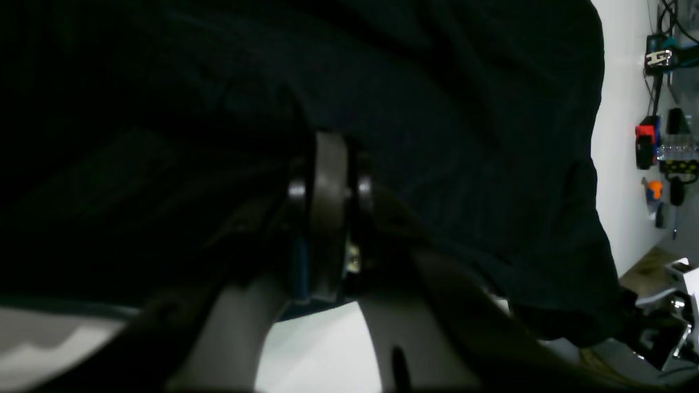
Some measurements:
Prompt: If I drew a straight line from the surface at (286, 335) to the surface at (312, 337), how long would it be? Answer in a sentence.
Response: The segment joining the surface at (286, 335) and the surface at (312, 337) has a length of 20 mm.

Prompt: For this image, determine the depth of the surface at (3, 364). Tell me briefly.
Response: The depth at the surface at (3, 364) is 142 mm.

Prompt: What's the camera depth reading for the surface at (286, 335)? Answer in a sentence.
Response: The surface at (286, 335) lies at roughly 231 mm from the camera.

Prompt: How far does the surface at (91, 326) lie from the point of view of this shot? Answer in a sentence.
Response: The surface at (91, 326) appears at a camera distance of 153 mm.

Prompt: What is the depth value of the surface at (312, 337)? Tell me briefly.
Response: The surface at (312, 337) is at a depth of 244 mm.

